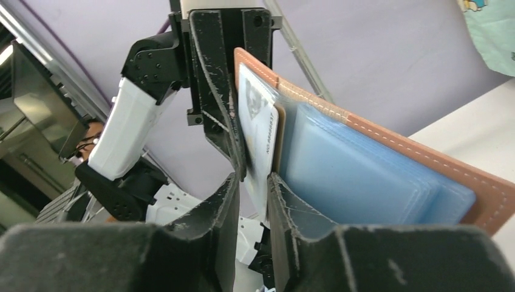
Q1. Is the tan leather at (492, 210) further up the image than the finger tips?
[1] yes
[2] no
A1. [2] no

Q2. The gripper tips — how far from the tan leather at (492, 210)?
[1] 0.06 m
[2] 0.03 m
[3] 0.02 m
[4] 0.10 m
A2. [4] 0.10 m

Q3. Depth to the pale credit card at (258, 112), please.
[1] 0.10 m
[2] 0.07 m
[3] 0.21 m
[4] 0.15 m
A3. [4] 0.15 m

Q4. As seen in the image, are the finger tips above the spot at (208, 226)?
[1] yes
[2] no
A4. [1] yes

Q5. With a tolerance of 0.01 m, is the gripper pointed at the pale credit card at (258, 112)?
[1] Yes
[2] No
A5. [2] No

